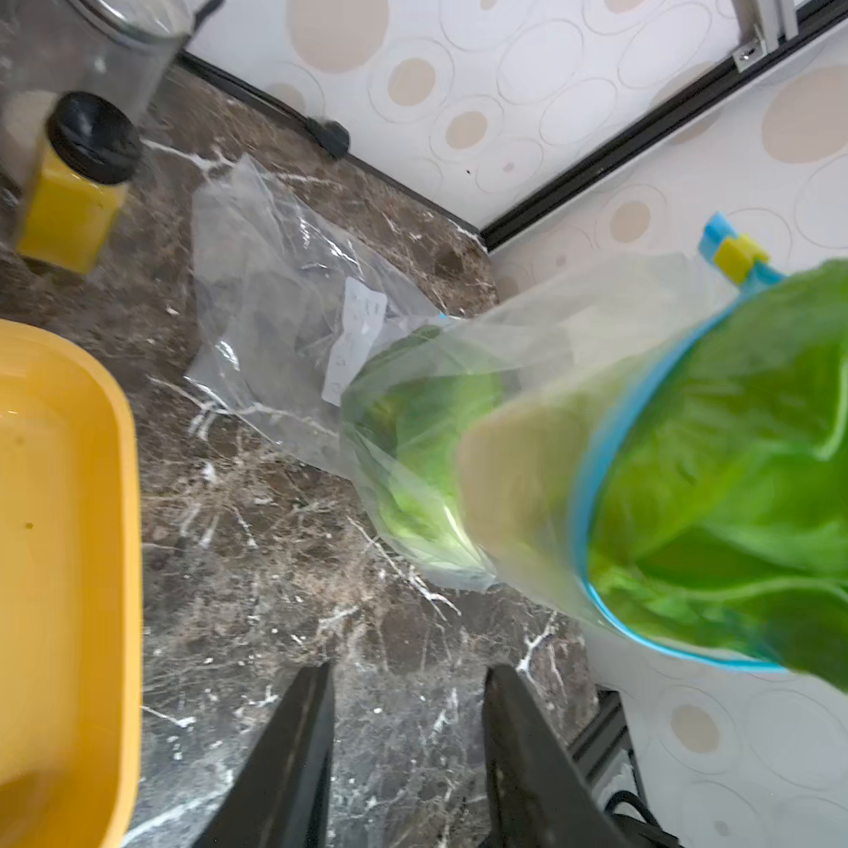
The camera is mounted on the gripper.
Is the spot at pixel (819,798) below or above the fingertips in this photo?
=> below
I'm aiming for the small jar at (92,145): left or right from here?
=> left
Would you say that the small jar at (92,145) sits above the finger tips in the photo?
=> yes
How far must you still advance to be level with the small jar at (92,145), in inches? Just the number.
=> 8.7
